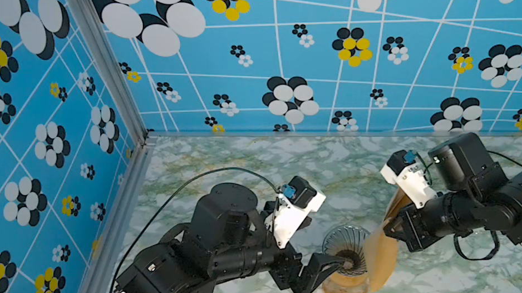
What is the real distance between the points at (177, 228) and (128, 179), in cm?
78.6
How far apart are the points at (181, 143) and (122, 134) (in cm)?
16.6
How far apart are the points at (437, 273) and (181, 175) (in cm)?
71.6
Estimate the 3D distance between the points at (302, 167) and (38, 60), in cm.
65.7
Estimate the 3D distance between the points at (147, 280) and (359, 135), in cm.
89.2
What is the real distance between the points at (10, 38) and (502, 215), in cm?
86.7
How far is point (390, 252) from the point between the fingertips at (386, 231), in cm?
3.6
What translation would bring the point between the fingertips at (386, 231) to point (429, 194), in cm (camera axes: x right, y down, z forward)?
5.4, -6.6, -7.0
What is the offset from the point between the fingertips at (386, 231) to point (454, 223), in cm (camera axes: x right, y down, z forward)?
7.3, -2.9, -12.3
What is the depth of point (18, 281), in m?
0.768
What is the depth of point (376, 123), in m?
1.239
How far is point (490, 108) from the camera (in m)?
1.189
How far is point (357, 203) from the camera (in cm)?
107.0
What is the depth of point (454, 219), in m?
0.564
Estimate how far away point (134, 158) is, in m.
1.237
